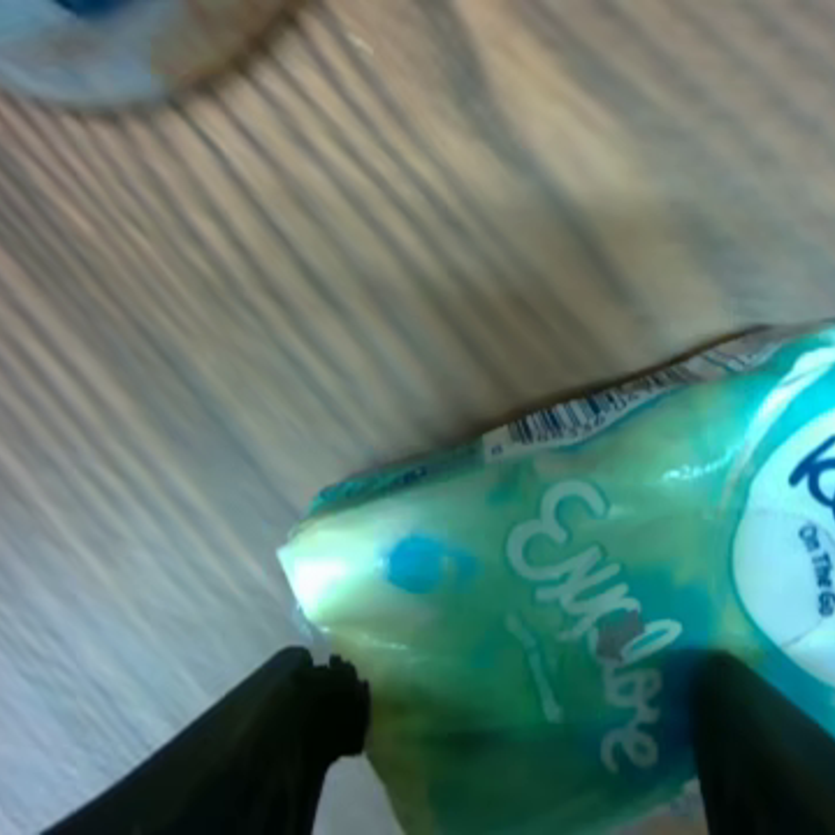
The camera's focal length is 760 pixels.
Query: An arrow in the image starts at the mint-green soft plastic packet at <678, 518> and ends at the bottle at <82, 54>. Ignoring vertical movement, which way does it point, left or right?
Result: Left
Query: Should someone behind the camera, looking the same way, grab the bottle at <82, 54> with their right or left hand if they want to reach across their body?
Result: Right
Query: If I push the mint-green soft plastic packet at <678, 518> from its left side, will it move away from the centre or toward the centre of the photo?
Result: Away from the centre
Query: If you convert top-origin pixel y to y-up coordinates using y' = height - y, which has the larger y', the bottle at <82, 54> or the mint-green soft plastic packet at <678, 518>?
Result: The bottle
